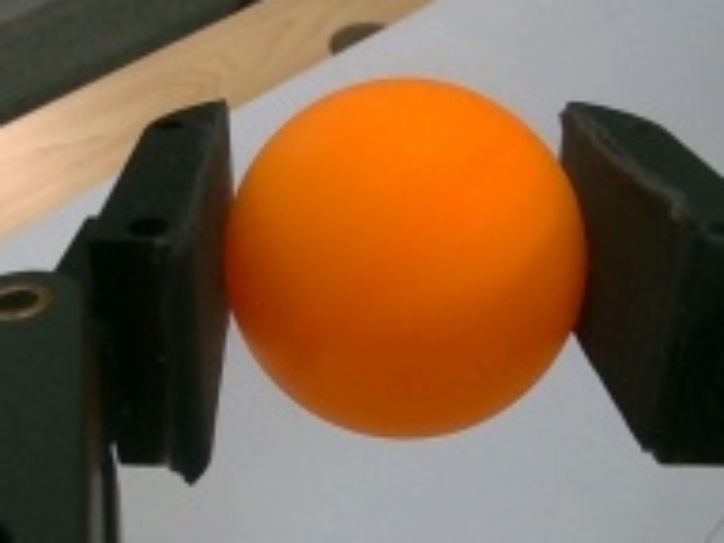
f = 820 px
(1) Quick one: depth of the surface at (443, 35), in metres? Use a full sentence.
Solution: From where the picture was taken, the surface at (443, 35) is about 0.494 metres away.
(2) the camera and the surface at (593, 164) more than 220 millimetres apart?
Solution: No.
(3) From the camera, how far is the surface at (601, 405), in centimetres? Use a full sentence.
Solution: The range from the camera to the surface at (601, 405) is 32.8 centimetres.
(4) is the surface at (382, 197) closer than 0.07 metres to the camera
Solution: No.
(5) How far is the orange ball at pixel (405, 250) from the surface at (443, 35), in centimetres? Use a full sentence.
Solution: The distance from the orange ball at pixel (405, 250) to the surface at (443, 35) is 42.9 centimetres.
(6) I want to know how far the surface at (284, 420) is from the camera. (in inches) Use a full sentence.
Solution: Seen from the camera, the surface at (284, 420) lies at a depth of 12.6 inches.
